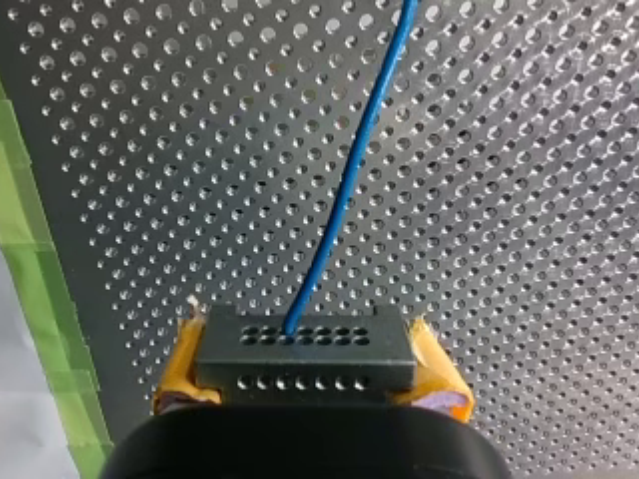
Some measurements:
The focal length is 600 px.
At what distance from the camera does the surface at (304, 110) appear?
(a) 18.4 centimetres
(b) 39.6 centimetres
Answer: b
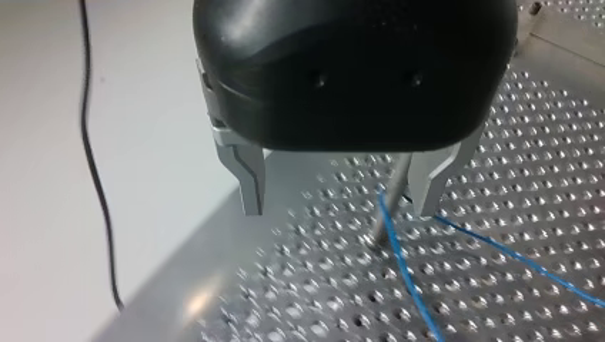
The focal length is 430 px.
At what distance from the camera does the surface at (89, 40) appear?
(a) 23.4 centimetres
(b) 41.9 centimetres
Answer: b
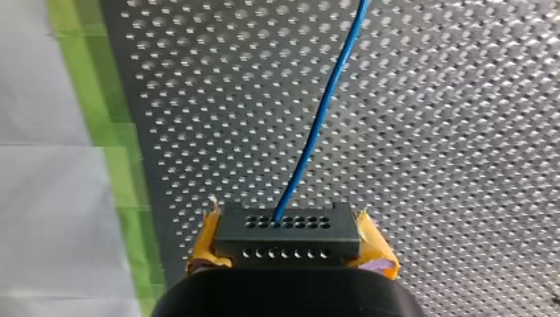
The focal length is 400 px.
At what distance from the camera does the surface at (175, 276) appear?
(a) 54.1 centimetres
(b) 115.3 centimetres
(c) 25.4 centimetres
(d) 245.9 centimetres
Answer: a
